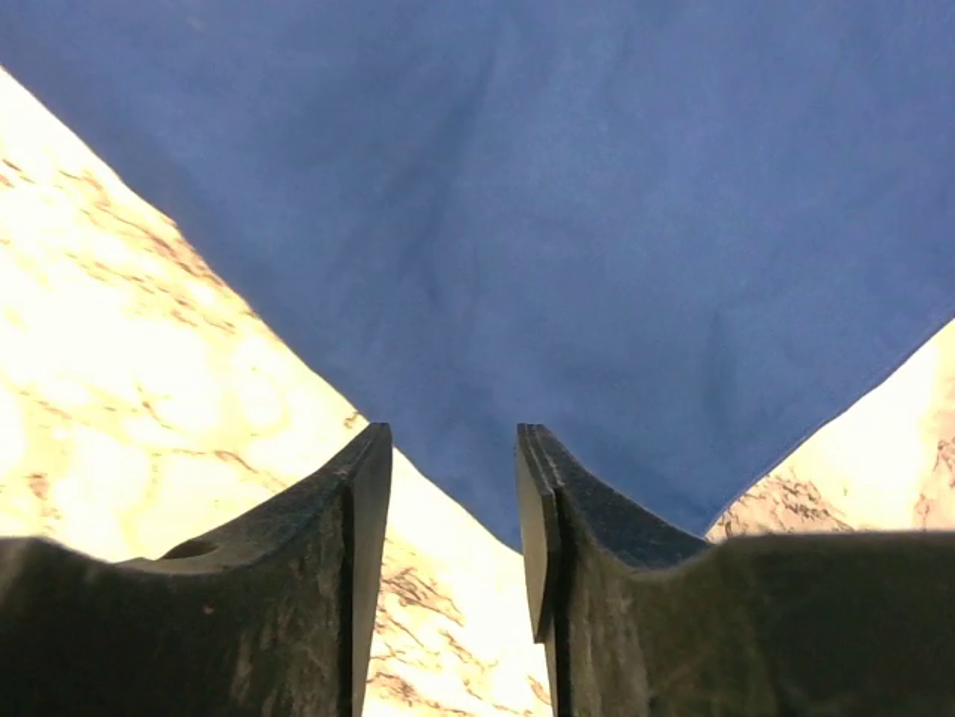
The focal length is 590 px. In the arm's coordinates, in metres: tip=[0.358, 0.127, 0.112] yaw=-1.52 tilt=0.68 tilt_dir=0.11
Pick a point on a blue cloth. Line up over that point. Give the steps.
Blue cloth: at (648, 227)
Going straight down, the gripper lands at: (468, 369)
Offset right in the image ≈ 0.065 m
Offset up in the image ≈ 0.052 m
Image right, in the arm's axes = (cos(yaw), sin(yaw)) = (cos(-1.52), sin(-1.52)) = (0.051, -0.999)
Image up, in the arm's axes = (-sin(yaw), cos(yaw)) = (0.999, 0.051)
Move = offset right × image right + offset up × image up = 0.065 × (0.051, -0.999) + 0.052 × (0.999, 0.051) = (0.055, -0.062) m
New position = tip + move = (0.358, 0.127) + (0.055, -0.062) = (0.413, 0.065) m
Length of the move = √(0.055² + (-0.062)²) = 0.083 m
Lined up before the move (within 0.02 m)? 0.083 ≥ 0.02, so no
